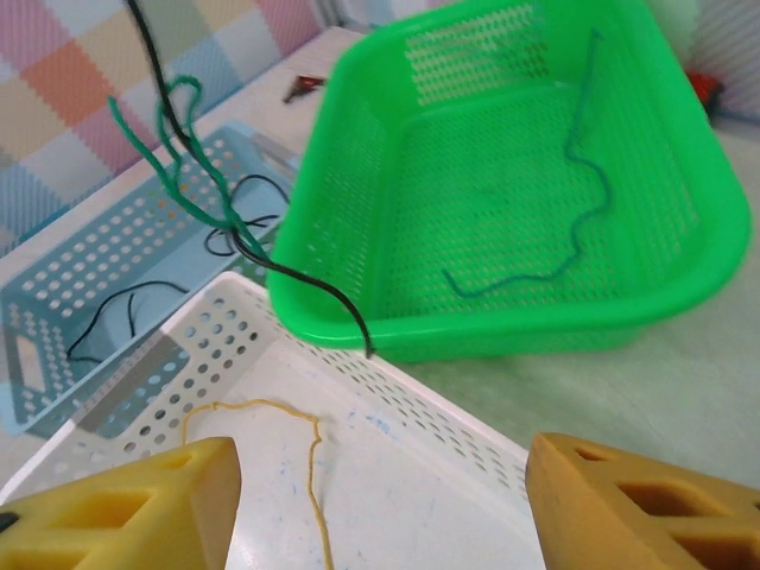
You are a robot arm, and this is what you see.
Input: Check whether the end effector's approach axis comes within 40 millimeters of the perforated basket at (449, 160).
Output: no
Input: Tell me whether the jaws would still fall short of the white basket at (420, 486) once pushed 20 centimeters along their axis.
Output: no
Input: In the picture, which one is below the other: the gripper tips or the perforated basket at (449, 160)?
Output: The gripper tips appear below the perforated basket at (449, 160) in the picture.
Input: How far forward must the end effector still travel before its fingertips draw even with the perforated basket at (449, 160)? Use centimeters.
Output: 40.0 centimeters forward.
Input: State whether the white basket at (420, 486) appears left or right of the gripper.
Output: The answer is right.
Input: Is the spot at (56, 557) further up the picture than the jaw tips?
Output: No.
